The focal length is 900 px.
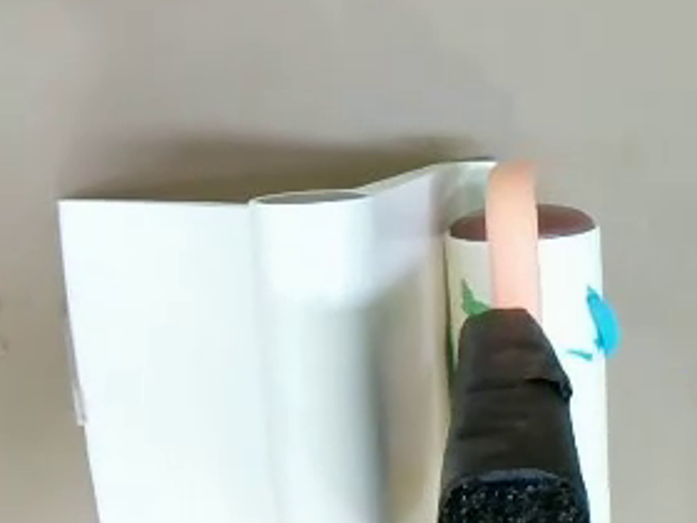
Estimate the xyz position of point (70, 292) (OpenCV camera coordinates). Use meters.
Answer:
(-0.080, 0.007, 0.251)

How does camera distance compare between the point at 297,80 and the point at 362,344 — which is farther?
the point at 297,80

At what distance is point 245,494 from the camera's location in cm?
21.6

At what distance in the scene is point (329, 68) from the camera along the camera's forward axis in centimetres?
26.3

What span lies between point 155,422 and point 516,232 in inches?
4.51

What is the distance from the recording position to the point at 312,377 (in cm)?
17.9

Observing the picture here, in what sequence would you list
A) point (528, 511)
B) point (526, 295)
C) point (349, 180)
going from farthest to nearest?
point (349, 180) → point (526, 295) → point (528, 511)

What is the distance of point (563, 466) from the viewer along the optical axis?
106 millimetres

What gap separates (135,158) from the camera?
0.252 m

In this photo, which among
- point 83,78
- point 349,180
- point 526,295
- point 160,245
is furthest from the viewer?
point 349,180

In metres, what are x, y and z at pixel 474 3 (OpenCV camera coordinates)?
(0.037, -0.081, 0.271)

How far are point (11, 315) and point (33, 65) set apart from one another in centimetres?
7.0

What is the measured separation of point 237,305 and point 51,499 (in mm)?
106

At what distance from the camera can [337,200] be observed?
0.589 ft

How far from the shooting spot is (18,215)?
0.805ft

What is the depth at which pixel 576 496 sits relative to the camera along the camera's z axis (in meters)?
0.103

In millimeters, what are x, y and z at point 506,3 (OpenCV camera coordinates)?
(47, -82, 274)

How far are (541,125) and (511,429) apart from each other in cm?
18.4

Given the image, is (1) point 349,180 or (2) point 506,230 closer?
(2) point 506,230

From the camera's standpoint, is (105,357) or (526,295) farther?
(105,357)

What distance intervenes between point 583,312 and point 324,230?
8.3 centimetres

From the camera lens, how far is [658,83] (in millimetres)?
294

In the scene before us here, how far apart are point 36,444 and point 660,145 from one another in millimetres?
227
